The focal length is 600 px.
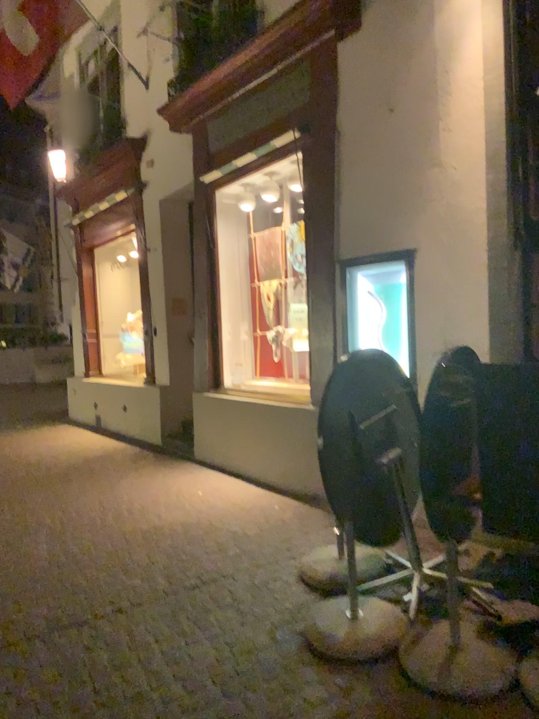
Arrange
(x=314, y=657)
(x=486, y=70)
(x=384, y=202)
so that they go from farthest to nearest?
1. (x=384, y=202)
2. (x=486, y=70)
3. (x=314, y=657)

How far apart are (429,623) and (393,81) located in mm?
3200

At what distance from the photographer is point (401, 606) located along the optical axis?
2.88m

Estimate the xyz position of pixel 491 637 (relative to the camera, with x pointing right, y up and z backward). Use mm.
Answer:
(942, -1207, -2525)

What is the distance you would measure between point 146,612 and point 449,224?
277 cm

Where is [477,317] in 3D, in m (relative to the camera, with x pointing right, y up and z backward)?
(1.23, 0.20, -3.52)

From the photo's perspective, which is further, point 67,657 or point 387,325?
point 387,325

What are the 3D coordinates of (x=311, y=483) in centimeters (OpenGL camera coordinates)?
(34, -102, -464)

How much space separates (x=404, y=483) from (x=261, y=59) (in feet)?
11.5

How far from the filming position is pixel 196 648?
2.68 m

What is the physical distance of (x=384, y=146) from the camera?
3.95 meters

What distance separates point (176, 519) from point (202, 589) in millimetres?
1164

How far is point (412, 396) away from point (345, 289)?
1.15m

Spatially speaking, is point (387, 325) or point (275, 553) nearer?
point (275, 553)

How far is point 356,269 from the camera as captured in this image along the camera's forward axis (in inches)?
168

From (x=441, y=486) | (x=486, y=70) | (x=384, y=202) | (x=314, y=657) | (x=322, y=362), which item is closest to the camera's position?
(x=314, y=657)

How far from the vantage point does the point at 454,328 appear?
11.9 ft

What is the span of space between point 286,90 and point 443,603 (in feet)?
12.8

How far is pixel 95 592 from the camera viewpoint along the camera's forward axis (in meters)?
3.29

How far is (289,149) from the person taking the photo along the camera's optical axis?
15.8 ft

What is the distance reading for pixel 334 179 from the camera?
14.3 feet

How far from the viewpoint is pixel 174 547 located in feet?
12.6
